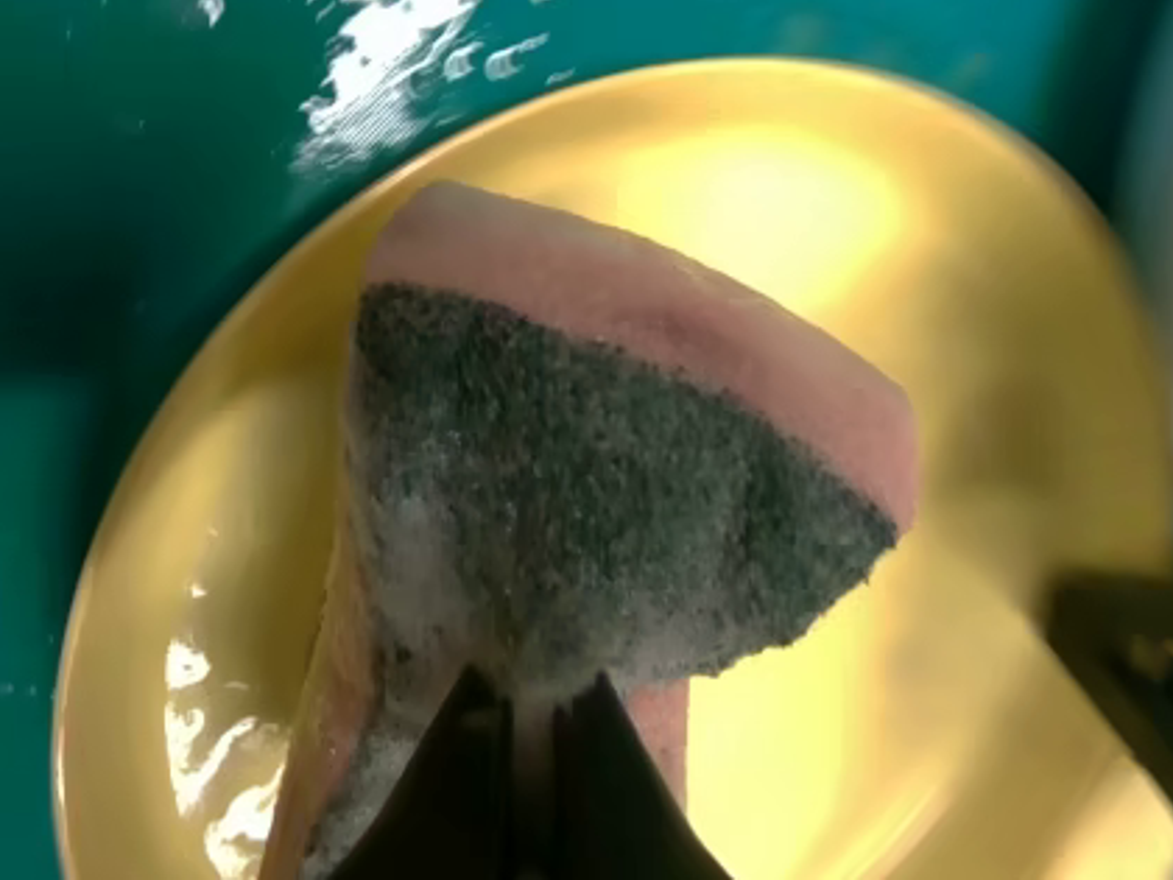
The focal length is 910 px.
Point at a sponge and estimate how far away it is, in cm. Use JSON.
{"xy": [629, 448], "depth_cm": 9.2}
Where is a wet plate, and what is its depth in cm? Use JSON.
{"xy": [903, 752], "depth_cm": 18.6}
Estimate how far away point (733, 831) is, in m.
0.177
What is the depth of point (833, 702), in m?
0.177
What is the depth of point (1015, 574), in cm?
17.9
